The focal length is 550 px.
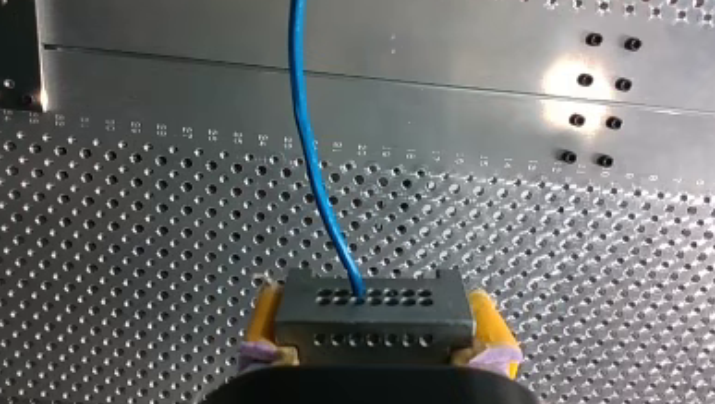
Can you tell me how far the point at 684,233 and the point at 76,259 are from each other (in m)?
0.518

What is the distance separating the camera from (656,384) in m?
0.507

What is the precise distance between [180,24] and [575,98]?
0.309 m

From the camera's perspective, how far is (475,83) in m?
0.435

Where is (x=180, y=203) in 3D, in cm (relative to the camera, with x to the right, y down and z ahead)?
(-14.7, 0.2, 46.5)

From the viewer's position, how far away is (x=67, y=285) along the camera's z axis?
0.487 metres

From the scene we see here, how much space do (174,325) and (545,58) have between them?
38.6cm

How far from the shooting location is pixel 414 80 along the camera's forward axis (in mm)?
435

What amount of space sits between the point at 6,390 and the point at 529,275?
1.602 ft

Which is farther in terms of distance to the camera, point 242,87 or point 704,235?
point 704,235

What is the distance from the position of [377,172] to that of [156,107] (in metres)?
0.182

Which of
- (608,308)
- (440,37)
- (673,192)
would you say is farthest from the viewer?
(608,308)

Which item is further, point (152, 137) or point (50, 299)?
point (50, 299)

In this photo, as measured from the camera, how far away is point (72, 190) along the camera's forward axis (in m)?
0.463

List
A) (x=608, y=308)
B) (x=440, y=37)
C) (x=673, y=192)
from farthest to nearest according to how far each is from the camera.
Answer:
(x=608, y=308) > (x=673, y=192) > (x=440, y=37)

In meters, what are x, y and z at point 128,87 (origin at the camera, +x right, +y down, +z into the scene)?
(-0.177, -0.088, 0.440)

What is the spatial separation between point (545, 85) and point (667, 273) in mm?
200

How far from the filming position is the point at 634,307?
1.595 feet

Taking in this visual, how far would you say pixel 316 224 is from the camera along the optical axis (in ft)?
1.537

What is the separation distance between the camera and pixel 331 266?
47.9cm

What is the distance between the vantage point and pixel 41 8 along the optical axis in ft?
1.395

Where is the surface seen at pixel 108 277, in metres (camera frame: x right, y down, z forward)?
(-0.215, 0.066, 0.484)

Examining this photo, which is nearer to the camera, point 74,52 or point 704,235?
point 74,52
